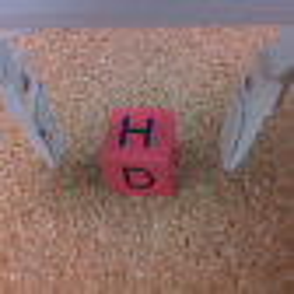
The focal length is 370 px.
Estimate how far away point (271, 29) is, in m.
0.287
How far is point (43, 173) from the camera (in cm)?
22.4
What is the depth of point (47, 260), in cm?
18.9
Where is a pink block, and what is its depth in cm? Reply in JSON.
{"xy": [138, 159], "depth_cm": 18.1}
